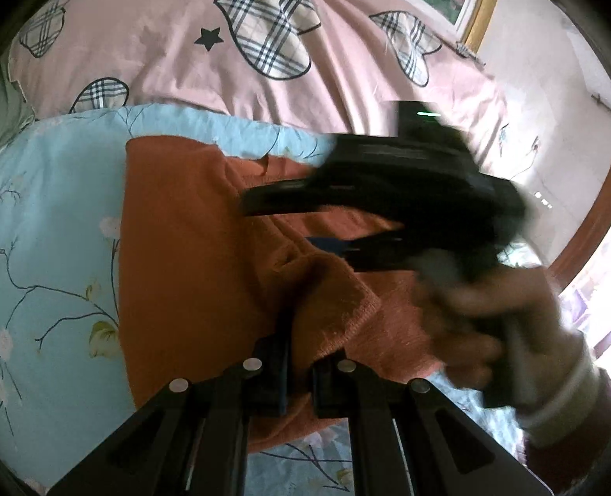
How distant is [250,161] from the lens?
11.81 inches

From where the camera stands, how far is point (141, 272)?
0.12 meters

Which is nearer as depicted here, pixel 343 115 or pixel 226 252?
pixel 226 252

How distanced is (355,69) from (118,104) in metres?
0.45

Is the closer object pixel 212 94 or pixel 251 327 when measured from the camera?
pixel 251 327

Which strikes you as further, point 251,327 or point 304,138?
point 304,138

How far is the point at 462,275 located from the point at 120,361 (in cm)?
22.8

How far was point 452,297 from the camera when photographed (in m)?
0.10

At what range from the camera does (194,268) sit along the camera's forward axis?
0.418ft

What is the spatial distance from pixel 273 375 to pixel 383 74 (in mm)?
540

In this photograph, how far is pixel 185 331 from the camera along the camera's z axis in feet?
0.35

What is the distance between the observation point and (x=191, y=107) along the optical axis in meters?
0.33

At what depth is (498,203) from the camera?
0.09m

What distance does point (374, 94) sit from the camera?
0.41 m

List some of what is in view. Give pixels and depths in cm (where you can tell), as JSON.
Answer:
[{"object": "pink quilt", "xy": [156, 53]}, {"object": "orange knit garment", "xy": [179, 267], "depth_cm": 12.6}, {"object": "blue floral bedspread", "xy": [51, 228]}]

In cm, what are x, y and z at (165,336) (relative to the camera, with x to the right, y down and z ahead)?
(-7.1, 4.5, 10.2)

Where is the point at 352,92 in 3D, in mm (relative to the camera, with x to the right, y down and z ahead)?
(92, -299, 387)

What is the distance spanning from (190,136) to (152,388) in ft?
1.08
